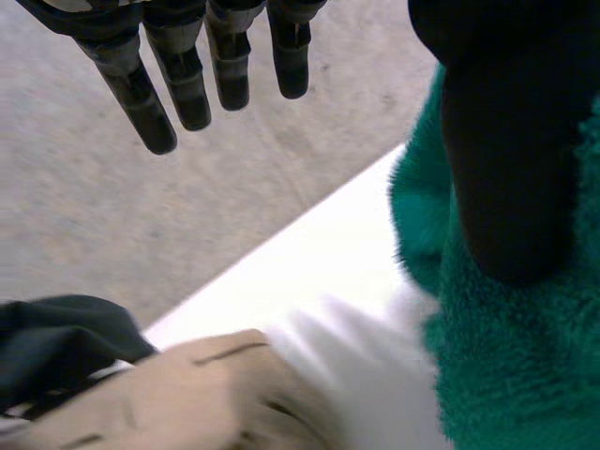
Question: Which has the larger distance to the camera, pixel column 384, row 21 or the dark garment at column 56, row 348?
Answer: My answer is pixel column 384, row 21.

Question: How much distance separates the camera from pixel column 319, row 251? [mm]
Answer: Somewhere near 401 mm.

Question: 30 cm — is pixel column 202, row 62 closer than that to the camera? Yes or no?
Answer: no

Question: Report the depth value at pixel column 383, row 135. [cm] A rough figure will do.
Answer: Around 61 cm.

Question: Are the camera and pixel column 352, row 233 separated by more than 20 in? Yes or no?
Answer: no

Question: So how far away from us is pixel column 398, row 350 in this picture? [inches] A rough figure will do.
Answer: 8 in or so.

